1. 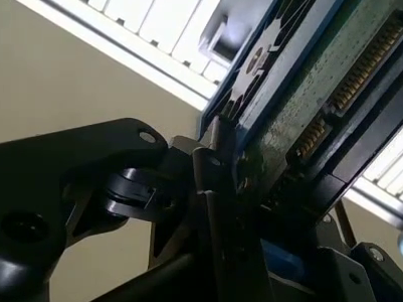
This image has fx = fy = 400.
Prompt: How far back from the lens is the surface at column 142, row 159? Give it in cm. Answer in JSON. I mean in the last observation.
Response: {"answer_cm": 10.6}

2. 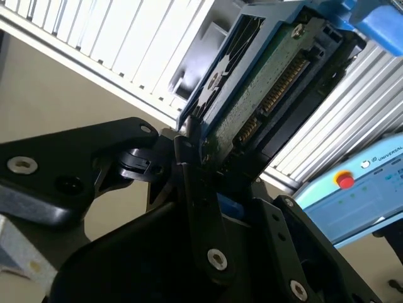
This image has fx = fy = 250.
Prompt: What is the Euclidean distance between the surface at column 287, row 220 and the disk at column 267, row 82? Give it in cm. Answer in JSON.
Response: {"answer_cm": 6.2}

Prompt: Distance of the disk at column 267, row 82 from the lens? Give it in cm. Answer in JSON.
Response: {"answer_cm": 10.6}

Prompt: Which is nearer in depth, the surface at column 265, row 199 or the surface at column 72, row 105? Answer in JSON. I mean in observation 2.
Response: {"answer": "surface at column 265, row 199"}

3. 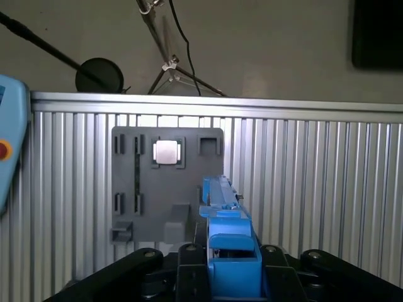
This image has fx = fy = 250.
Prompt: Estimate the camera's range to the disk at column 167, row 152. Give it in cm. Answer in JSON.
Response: {"answer_cm": 44.5}

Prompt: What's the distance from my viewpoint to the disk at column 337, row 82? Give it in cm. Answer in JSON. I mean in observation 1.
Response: {"answer_cm": 10.2}

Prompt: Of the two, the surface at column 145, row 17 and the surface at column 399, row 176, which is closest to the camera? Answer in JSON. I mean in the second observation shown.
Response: {"answer": "surface at column 145, row 17"}

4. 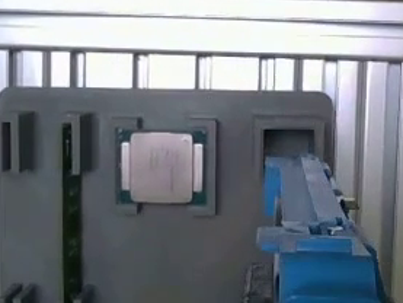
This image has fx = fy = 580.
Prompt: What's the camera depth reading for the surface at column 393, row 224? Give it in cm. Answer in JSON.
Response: {"answer_cm": 35.7}

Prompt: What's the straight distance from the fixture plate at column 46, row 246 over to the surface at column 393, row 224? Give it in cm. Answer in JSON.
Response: {"answer_cm": 21.5}

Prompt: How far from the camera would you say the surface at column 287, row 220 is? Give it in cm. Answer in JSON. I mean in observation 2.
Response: {"answer_cm": 11.3}

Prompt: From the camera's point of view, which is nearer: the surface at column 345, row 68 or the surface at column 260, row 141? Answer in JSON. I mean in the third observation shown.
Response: {"answer": "surface at column 260, row 141"}

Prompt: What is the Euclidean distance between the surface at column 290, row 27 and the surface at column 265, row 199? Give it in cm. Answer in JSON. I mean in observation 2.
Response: {"answer_cm": 7.7}

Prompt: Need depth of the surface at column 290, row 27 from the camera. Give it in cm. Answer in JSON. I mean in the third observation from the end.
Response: {"answer_cm": 10.6}

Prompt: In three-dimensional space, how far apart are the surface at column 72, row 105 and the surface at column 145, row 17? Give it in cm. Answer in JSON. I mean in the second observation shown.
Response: {"answer_cm": 109.9}

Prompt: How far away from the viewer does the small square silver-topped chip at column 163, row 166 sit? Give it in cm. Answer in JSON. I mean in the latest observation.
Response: {"answer_cm": 34.6}

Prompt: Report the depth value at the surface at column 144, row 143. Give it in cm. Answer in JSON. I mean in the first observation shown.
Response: {"answer_cm": 10.9}

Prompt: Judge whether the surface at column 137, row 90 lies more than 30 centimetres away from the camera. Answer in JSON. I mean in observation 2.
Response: {"answer": true}

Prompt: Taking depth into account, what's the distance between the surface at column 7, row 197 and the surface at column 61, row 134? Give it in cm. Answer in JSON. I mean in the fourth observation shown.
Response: {"answer_cm": 5.5}

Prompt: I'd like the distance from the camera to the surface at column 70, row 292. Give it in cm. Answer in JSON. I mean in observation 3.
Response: {"answer_cm": 8.0}

